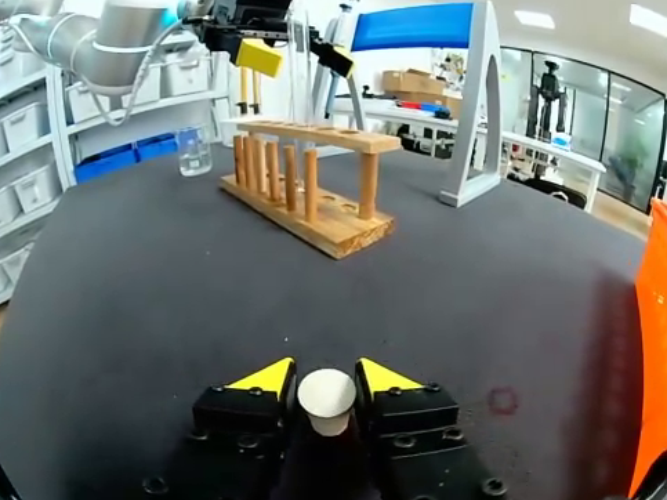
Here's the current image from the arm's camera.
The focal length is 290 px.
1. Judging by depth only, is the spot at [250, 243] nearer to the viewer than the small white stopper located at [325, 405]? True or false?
false
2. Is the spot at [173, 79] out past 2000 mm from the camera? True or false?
false
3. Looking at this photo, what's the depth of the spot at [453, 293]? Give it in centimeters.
18.1
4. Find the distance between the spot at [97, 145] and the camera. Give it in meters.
1.560
